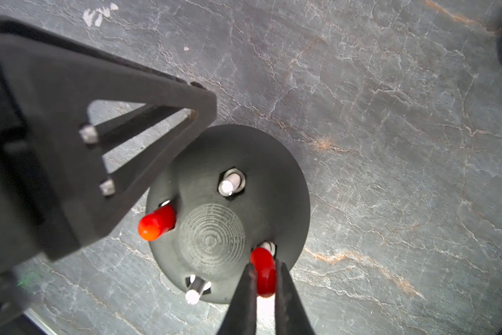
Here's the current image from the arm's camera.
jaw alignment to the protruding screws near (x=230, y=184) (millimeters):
19 left; 22 up
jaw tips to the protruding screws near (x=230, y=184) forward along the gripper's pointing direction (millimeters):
36
